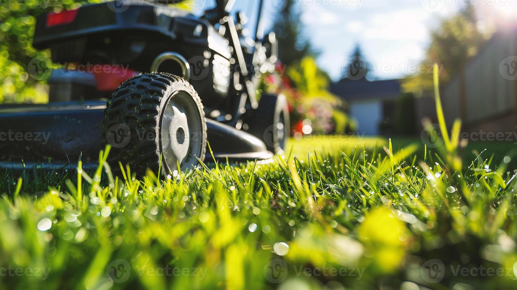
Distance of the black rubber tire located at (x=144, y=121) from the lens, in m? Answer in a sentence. From where the picture was taken, the black rubber tire located at (x=144, y=121) is about 0.725 m away.
